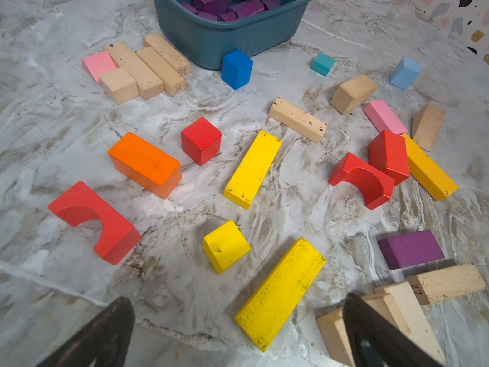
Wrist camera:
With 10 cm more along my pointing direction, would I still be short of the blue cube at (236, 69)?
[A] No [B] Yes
B
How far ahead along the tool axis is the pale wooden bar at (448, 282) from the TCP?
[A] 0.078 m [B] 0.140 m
A
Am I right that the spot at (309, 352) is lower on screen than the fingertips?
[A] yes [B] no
A
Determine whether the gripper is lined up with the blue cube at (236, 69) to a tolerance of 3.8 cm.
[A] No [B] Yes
A
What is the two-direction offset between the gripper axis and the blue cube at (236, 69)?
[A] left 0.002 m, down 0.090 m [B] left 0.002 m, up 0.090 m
B
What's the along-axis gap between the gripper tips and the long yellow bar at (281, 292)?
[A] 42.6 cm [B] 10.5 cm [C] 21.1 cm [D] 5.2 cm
D
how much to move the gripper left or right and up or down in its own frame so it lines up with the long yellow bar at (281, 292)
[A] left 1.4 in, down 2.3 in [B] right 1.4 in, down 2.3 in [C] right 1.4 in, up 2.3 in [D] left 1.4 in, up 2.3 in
B
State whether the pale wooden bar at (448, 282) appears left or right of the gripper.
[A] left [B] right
B
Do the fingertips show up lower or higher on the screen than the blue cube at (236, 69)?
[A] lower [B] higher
A
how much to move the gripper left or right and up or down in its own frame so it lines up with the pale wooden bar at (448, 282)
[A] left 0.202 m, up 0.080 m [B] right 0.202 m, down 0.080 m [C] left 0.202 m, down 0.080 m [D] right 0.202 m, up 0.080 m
B
